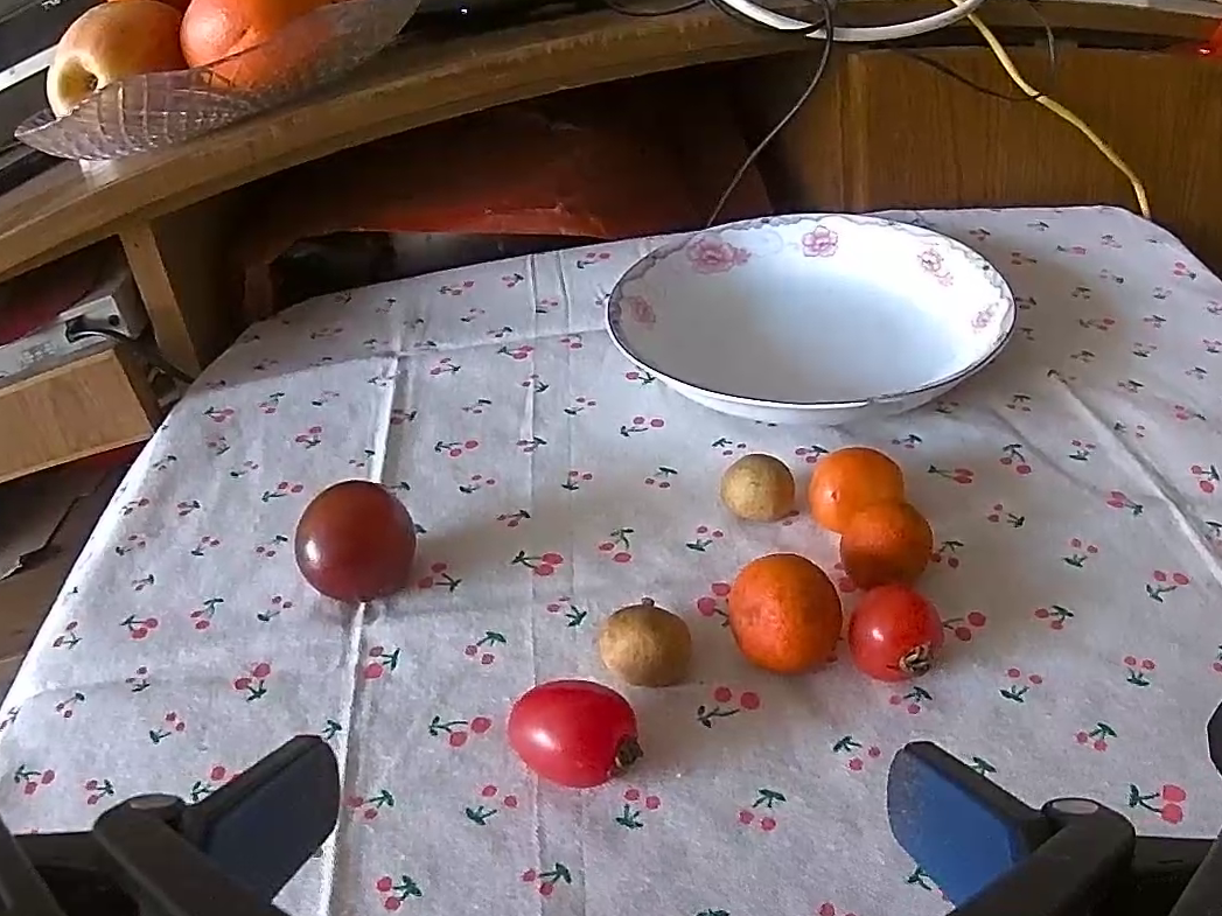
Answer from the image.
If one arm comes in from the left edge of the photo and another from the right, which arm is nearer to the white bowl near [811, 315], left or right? right
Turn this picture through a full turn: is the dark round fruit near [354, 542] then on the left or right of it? left
